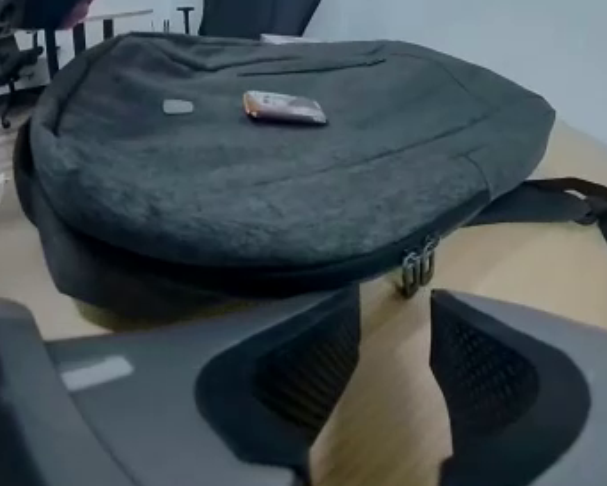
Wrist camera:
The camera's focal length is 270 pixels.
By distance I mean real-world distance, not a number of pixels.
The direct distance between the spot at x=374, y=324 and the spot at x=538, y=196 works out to 19.5cm.
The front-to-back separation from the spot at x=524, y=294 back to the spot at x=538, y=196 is 4.6cm.
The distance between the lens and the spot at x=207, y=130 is 17.4cm.
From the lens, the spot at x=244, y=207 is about 12.0cm away.
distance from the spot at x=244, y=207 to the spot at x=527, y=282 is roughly 17.4cm
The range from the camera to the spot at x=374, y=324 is 13.4cm.
